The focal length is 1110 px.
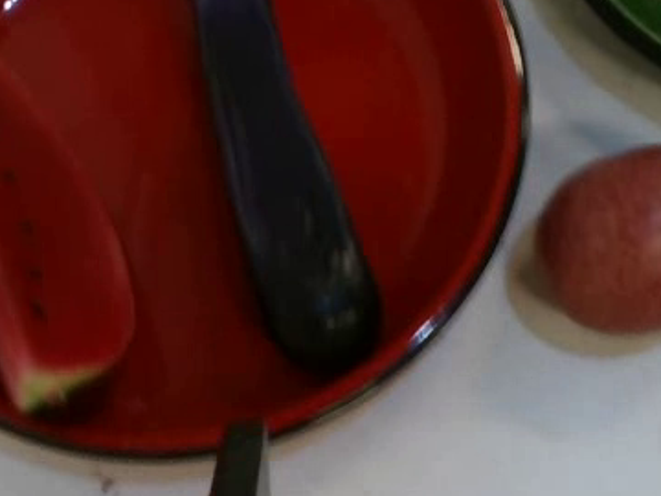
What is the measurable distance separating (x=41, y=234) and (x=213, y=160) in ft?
0.280

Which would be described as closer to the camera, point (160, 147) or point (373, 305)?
point (373, 305)

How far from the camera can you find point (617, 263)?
0.335 meters

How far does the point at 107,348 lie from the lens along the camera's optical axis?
33.6 cm

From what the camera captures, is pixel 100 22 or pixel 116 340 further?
pixel 100 22

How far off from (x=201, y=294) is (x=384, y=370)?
0.259 feet

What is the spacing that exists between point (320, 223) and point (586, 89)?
0.123 meters

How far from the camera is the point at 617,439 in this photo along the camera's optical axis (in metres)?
0.369

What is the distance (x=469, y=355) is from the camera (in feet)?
1.252

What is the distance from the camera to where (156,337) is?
386mm

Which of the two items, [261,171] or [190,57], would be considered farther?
[190,57]

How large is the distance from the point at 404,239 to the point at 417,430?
67mm

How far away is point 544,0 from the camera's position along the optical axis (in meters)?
0.425

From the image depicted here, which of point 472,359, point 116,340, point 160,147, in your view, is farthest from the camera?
point 160,147

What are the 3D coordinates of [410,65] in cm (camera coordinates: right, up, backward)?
(3.0, 6.8, -41.4)

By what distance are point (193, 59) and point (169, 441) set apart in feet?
0.508

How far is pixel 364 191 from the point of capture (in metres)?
0.400

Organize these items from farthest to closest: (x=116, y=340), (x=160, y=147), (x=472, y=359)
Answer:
(x=160, y=147) > (x=472, y=359) > (x=116, y=340)

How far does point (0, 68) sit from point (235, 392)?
13.9 cm

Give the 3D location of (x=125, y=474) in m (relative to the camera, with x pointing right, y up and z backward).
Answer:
(-0.069, -0.077, -0.375)

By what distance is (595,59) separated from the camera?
16.36 inches

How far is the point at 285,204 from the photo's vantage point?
1.176 ft

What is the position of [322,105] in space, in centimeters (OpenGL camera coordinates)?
(-0.3, 5.3, -41.4)
